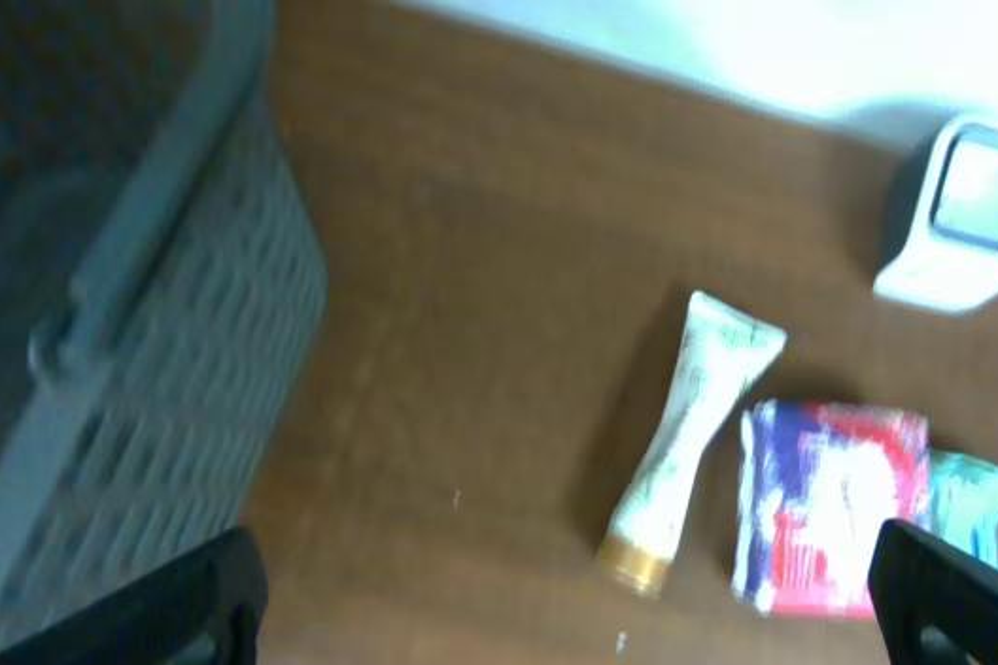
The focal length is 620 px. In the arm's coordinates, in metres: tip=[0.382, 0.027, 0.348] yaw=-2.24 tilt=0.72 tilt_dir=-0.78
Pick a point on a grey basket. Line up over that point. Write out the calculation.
Grey basket: at (148, 274)
Where the gripper would land: (518, 515)
Error right in the picture: about -0.120 m
Error up in the picture: about 0.075 m
Picture right, in the arm's axes = (cos(yaw), sin(yaw)) = (cos(-2.24), sin(-2.24)) = (-0.620, -0.784)
Picture up, in the arm's axes = (-sin(yaw), cos(yaw)) = (0.784, -0.620)
Move = error right * picture right + error up * picture up = -0.120 * (-0.620, -0.784) + 0.075 * (0.784, -0.620) = (0.133, 0.048) m
Goal = tip + move = (0.382, 0.027) + (0.133, 0.048) = (0.515, 0.075) m
Distance to move = sqrt(0.133^2 + 0.048^2) = 0.141 m
Lined up to begin with (within 0.02 m)? 0.141 >= 0.02, so no
